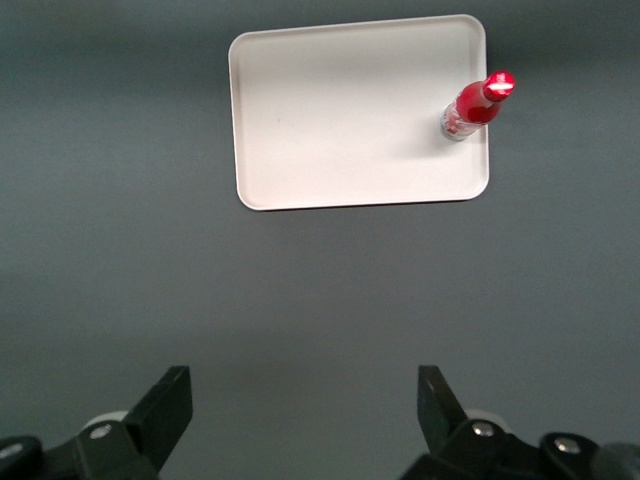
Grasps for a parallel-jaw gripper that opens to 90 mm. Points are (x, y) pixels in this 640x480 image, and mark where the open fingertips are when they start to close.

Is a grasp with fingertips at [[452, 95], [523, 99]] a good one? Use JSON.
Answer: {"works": true}

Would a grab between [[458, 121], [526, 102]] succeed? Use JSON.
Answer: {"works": false, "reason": "slips"}

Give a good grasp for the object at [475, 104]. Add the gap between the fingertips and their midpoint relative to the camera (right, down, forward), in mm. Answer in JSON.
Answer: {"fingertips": [[456, 92], [518, 106]], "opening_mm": 70, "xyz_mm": [179, -156, 422]}

